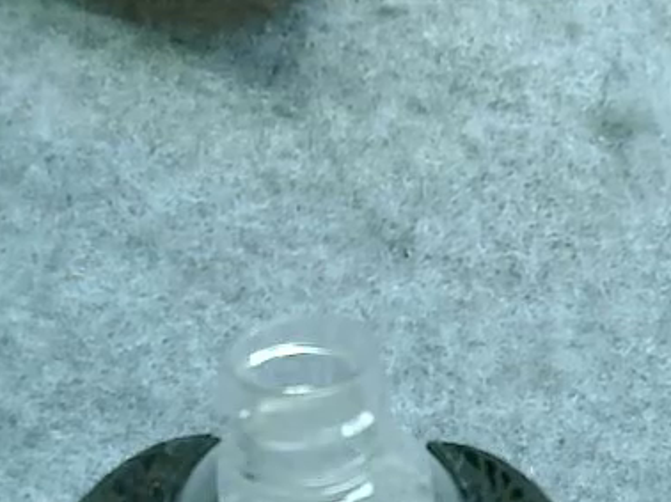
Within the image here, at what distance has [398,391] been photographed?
0.187m

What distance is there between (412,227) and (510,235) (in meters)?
0.025

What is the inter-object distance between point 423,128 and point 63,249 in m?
0.087

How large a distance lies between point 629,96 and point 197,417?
133 mm

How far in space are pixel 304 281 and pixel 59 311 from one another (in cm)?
5.4

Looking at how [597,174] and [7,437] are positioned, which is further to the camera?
[597,174]

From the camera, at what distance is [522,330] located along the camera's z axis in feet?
0.638

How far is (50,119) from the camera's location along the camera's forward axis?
0.576 feet

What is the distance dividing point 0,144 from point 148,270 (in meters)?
0.040

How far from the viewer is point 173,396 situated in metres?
0.177

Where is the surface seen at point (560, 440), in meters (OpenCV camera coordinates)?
(0.056, 0.047, 0.195)

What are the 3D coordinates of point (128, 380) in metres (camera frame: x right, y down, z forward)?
(-0.045, 0.029, 0.175)

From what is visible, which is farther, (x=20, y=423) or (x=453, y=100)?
(x=453, y=100)

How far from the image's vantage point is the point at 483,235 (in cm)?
19.4

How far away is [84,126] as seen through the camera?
6.96 inches

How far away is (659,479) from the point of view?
20.0 centimetres

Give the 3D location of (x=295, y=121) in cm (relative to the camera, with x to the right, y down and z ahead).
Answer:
(-0.9, -3.0, 18.7)

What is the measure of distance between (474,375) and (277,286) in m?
0.052

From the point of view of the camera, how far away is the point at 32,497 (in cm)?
17.0

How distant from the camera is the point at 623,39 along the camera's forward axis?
20.5 cm

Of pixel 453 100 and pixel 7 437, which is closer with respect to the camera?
pixel 7 437
